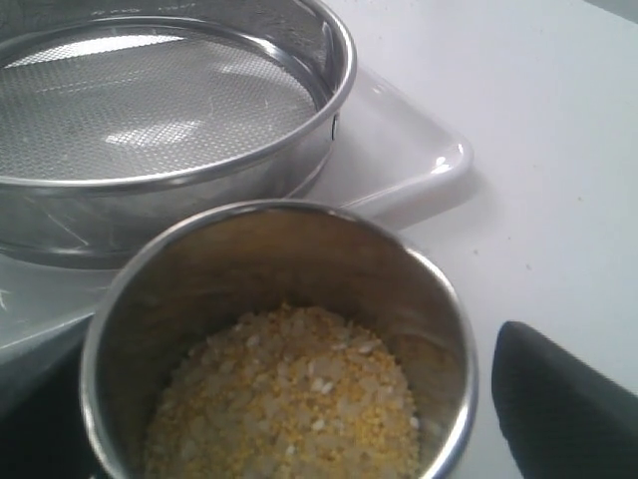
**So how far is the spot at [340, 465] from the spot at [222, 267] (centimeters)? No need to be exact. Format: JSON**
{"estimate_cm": 5}

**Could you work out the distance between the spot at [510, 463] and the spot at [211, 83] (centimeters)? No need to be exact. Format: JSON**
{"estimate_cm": 25}

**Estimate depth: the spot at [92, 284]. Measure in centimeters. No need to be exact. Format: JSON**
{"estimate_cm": 19}

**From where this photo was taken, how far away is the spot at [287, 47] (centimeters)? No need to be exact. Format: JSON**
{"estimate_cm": 30}

